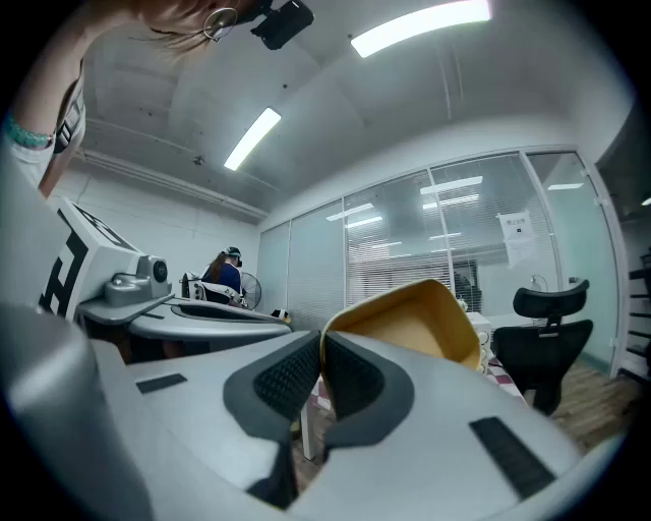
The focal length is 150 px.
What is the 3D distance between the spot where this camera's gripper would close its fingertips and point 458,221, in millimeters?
1574

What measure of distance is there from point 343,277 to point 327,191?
131.1cm

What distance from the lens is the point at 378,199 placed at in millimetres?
1641

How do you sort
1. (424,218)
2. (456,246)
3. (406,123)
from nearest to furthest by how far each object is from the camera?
1. (456,246)
2. (424,218)
3. (406,123)

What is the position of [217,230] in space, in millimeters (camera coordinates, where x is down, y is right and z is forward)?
(-560, -2287, 2809)

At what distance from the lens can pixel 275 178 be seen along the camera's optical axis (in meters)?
3.11

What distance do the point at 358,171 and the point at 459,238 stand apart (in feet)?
4.84

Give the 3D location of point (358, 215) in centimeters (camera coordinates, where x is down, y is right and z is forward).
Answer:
(-50.4, 39.1, 178.7)

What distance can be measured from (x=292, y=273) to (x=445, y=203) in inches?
85.41

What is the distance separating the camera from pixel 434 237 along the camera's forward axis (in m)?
1.22

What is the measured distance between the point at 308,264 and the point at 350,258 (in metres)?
0.68

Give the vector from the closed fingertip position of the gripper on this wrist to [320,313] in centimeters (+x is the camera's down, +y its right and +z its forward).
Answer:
(67.3, -5.8, 178.2)

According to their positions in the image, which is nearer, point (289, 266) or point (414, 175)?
point (414, 175)

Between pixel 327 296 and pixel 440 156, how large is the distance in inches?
81.65

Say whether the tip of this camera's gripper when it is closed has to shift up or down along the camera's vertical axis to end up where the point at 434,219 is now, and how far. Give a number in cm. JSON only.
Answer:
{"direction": "up", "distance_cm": 40.5}

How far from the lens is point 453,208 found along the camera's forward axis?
112.5cm

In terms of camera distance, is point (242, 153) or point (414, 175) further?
point (242, 153)

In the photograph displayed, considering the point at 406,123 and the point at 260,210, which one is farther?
the point at 260,210

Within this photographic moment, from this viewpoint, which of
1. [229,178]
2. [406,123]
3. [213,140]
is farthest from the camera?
[229,178]

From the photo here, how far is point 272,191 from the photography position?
339.4cm

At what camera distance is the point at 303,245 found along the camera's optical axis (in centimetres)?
232.0

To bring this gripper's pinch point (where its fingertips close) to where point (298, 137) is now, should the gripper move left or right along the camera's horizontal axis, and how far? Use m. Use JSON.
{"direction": "left", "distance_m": 0.459}

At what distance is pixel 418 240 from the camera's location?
4.311ft

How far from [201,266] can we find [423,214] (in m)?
3.57

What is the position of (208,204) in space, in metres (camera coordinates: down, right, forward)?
(-1.154, -2.562, 2.755)

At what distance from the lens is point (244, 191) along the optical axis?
10.298 feet

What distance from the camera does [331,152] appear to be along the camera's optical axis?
229.2 centimetres
